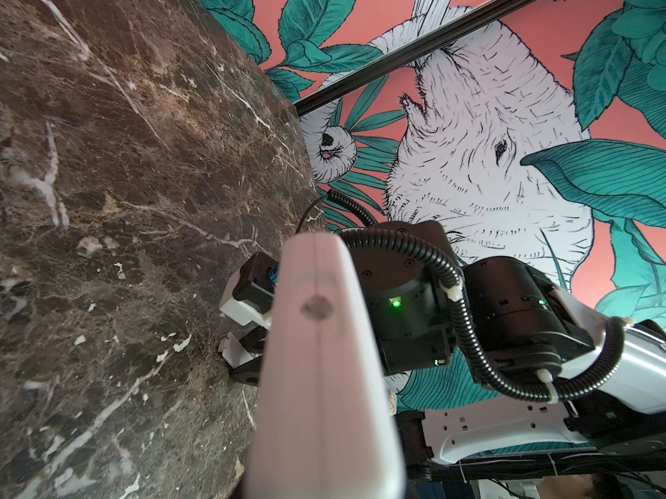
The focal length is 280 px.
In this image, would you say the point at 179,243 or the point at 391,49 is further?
the point at 391,49

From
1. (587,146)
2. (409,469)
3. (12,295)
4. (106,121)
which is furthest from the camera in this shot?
(587,146)

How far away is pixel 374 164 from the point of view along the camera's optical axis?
2.670 feet

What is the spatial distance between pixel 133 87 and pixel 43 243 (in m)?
0.17

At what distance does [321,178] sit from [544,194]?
0.57m

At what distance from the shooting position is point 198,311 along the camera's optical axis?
267mm

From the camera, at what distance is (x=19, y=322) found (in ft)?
0.48

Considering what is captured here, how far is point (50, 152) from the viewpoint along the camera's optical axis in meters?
0.18

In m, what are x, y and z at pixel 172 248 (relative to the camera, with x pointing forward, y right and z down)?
(0.257, -0.150, -0.001)

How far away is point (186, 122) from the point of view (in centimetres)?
32.0

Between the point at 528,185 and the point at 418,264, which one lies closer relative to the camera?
the point at 418,264

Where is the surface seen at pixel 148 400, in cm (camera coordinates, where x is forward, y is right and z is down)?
(20.3, -13.5, 10.3)

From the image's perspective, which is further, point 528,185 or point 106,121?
point 528,185

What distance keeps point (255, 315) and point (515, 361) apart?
7.11 inches

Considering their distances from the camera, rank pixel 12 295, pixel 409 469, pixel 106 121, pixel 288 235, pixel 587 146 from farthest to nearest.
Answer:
pixel 587 146 > pixel 288 235 > pixel 106 121 > pixel 12 295 > pixel 409 469

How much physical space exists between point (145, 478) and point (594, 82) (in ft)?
3.29

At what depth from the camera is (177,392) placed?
0.23 metres

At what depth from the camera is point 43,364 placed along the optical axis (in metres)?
0.15

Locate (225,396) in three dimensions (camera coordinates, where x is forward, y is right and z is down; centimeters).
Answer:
(27.4, -10.5, 13.3)

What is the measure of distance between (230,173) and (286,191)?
0.609ft

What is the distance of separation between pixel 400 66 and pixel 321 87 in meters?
0.23

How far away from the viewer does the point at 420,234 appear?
0.18 m

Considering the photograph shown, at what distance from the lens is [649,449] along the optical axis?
0.31 meters
